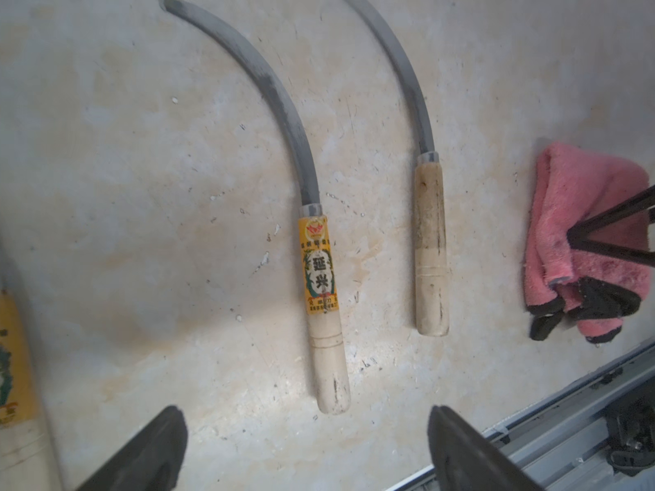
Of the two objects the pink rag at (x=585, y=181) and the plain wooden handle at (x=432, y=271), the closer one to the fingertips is the plain wooden handle.
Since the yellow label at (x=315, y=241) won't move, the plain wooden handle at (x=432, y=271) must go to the left in the image to meet it.
